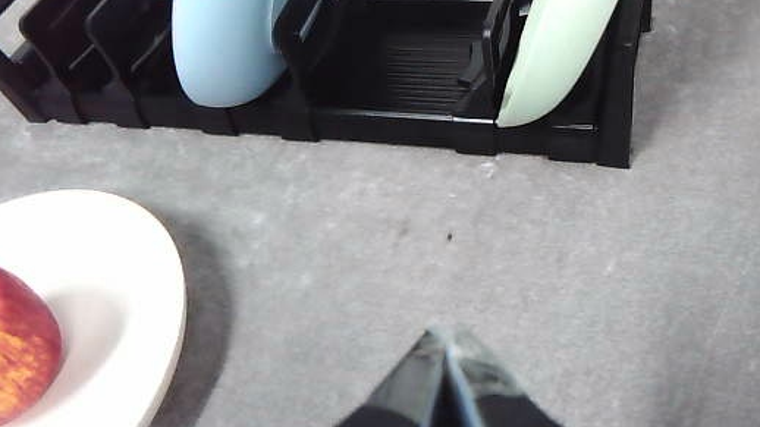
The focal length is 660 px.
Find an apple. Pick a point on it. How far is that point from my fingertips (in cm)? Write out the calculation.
Where the fingertips would meet: pixel (445, 344), depth ~ 13.4 cm
Apple: pixel (12, 339), depth ~ 28.5 cm
Ahead = object depth - fingertip depth = 28.5 - 13.4 = 15.1 cm
Right of the fingertips ~ -18.6 cm
Down from the fingertips ~ 2.7 cm
Straight-line distance = sqrt(ahead**2 + right**2 + down**2) = sqrt(15.1**2 + (-18.6)**2 + 2.7**2) = 24.1 cm
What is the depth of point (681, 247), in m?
0.302
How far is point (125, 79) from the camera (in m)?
0.403
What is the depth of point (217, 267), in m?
0.348
